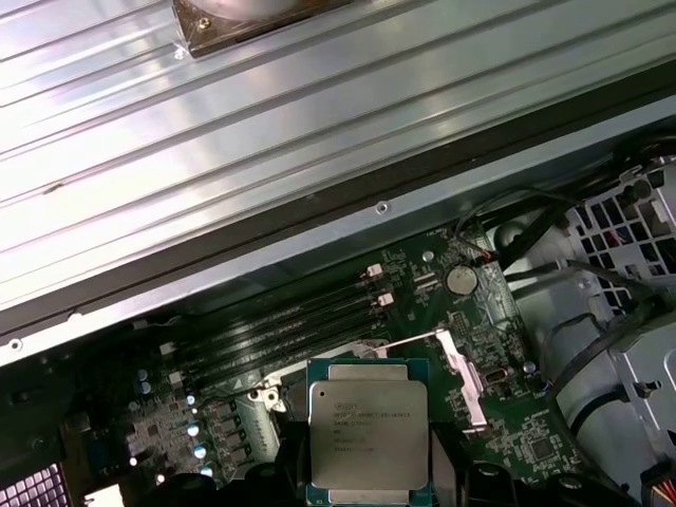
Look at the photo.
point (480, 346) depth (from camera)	11.2 in
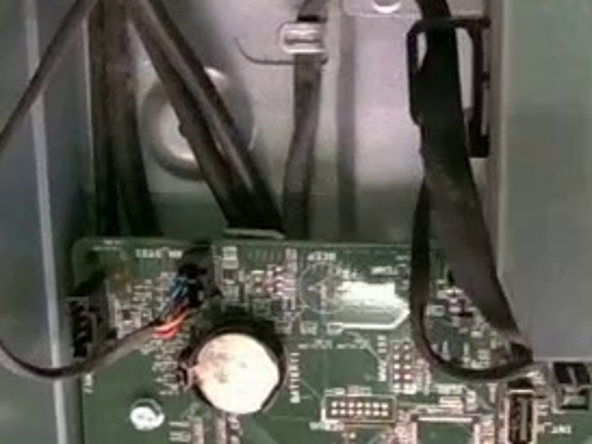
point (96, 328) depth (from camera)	8.2 in
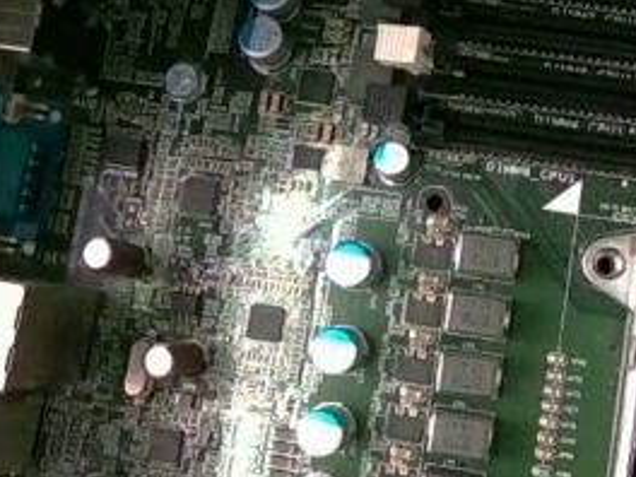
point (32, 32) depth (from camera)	6.3 in
